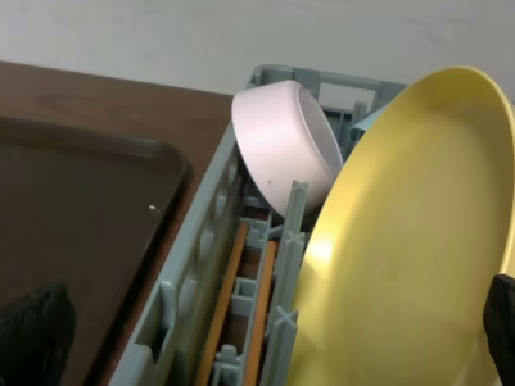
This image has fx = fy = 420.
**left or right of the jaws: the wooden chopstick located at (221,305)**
left

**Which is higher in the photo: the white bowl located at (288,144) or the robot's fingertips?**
the white bowl located at (288,144)

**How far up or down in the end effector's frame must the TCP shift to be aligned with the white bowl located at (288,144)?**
0.041 m down

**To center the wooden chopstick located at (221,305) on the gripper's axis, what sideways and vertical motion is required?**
0.034 m left, then 0.129 m down

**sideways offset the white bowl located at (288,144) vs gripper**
0.011 m right

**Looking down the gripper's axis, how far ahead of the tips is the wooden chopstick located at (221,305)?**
0.139 m

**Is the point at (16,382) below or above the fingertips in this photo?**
below

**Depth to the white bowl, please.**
0.298 m

